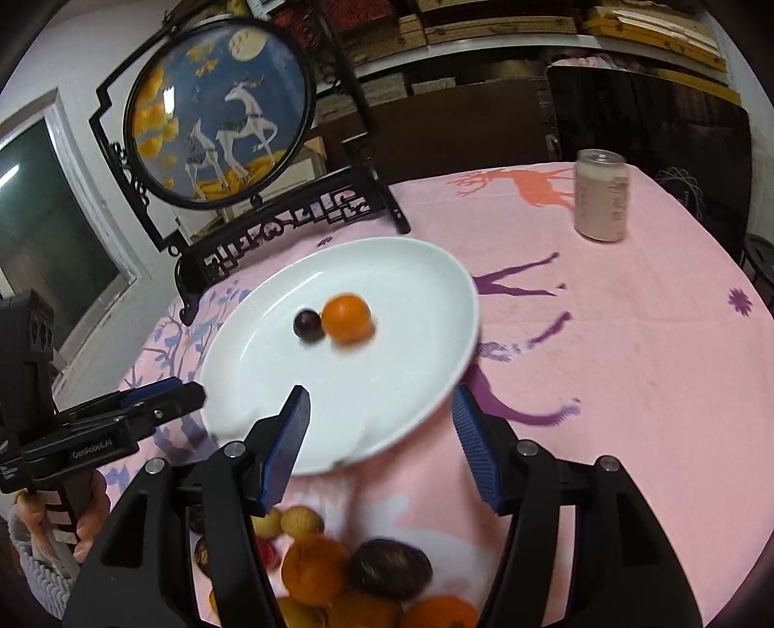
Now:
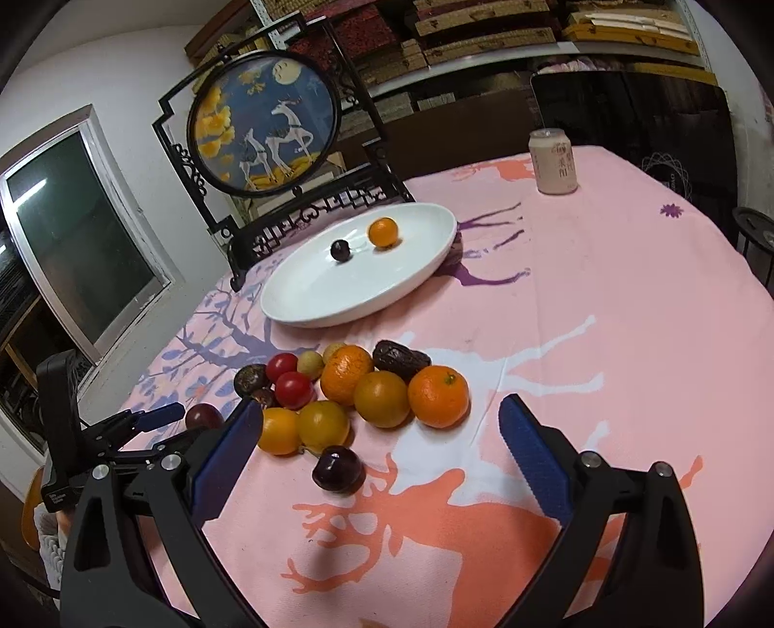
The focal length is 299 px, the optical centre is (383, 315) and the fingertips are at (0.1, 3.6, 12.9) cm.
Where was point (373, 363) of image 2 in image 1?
[349, 576]
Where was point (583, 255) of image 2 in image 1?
[649, 379]
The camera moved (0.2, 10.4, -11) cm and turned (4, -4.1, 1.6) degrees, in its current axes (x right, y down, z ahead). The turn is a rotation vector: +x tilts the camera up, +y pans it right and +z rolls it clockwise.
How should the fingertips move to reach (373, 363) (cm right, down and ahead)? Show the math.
Same point in image 1: (349, 576)
Lens distortion: too large to triangulate
Estimated depth ≈ 20.5 cm
Right of the camera = (x - centre x) · depth / focal length = (373 - 383) · 20.5 / 299 = -0.7 cm
Down from the camera = (y - centre y) · depth / focal length = (363 - 315) · 20.5 / 299 = 3.3 cm
Offset = (right, down, depth) - fingertips = (-0.7, 3.3, 20.5) - (0.1, 3.6, 12.9) = (-0.8, -0.3, 7.6) cm
Between the fingers? no
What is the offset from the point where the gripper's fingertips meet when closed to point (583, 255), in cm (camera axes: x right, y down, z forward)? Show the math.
Same point in image 1: (649, 379)
Lens distortion: too large to triangulate
Estimated depth ≈ 23.2 cm
Right of the camera ≈ 18.9 cm
Down from the camera ≈ -5.7 cm
Offset = (right, down, depth) - fingertips = (18.9, -5.7, 23.2) - (0.1, 3.6, 12.9) = (18.8, -9.3, 10.3) cm
Between the fingers? no
